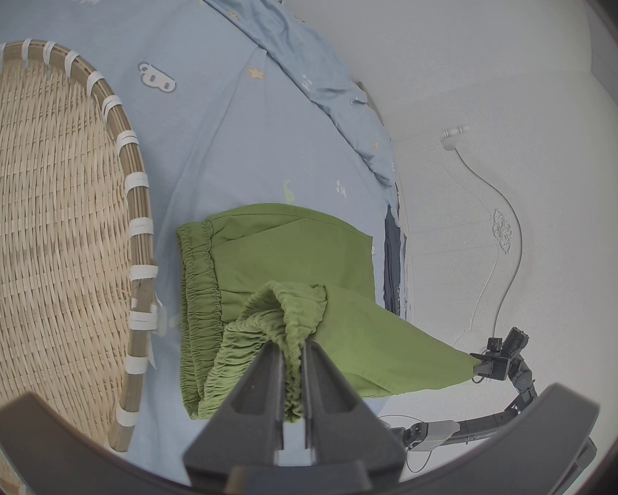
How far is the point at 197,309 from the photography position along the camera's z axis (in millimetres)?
140

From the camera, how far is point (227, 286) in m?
0.167

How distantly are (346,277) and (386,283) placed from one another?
0.364 m

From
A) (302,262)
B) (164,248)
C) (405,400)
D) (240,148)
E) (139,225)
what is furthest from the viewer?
(405,400)

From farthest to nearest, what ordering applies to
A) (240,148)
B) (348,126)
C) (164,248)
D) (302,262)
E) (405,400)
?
(405,400) → (348,126) → (302,262) → (240,148) → (164,248)

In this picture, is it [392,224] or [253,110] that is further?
[392,224]

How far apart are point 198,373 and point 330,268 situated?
0.248m

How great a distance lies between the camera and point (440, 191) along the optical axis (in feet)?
3.188

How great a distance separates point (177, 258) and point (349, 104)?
0.633 metres

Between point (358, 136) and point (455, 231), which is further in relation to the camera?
point (455, 231)

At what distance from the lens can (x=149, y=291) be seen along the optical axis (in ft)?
0.229

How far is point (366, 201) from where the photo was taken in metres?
0.598

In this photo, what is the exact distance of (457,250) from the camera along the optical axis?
859mm

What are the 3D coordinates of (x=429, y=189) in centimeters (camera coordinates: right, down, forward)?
(72.5, -33.6, 101.4)

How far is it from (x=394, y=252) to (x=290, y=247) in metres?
0.634

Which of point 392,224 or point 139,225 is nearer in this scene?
point 139,225

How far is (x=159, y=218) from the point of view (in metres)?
0.134

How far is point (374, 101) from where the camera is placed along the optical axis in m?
1.316

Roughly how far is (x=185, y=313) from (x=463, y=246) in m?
1.149

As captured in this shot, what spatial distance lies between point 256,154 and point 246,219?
0.109 m

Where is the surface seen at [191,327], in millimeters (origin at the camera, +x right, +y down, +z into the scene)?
(-96, 67, 134)

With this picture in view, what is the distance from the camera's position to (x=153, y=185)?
13.1cm

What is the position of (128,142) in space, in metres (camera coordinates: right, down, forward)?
(-0.096, -0.057, 0.067)
